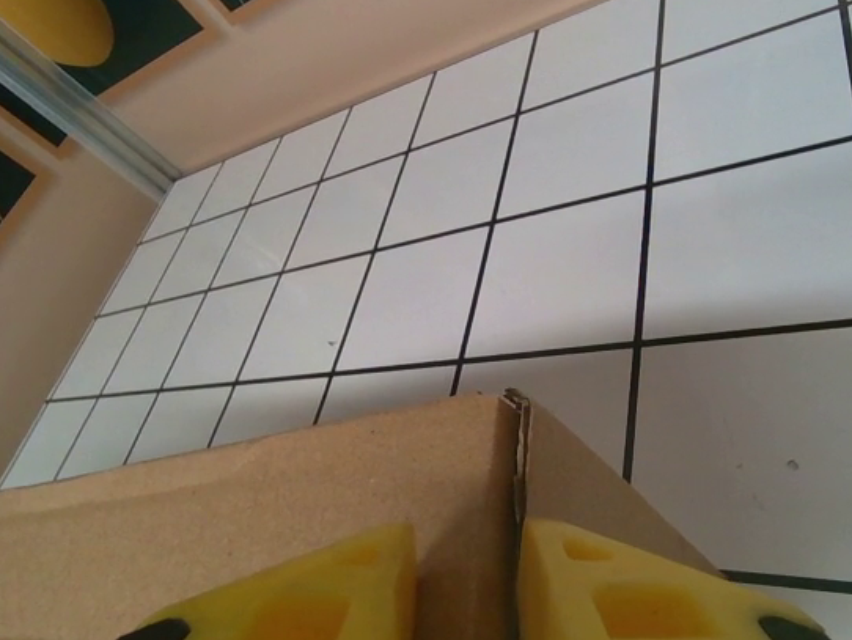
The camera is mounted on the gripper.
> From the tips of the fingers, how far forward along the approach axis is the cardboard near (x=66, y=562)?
approximately 4.2 cm
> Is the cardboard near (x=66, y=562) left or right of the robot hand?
left
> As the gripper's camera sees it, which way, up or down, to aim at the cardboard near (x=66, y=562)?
down
